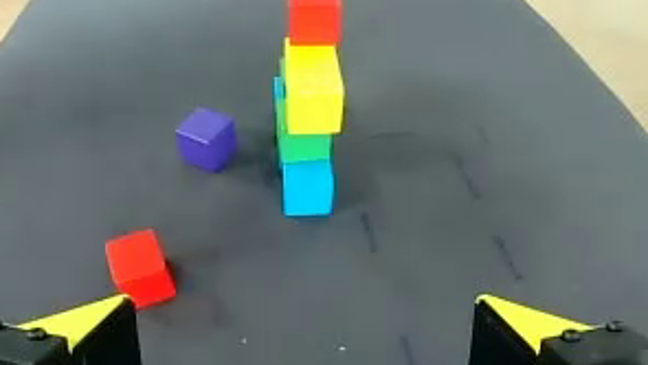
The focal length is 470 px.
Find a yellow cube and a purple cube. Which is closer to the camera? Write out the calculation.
Yellow cube: at (310, 67), depth ≈ 26.5 cm
Purple cube: at (207, 133), depth ≈ 31.2 cm
Depths: 26.5 < 31.2
Closer: yellow cube
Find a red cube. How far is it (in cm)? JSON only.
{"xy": [135, 256], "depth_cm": 23.5}
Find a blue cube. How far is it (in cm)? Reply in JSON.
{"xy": [310, 183], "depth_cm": 28.7}
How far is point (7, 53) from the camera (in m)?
0.45
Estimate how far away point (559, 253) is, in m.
0.28
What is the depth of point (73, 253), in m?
0.27
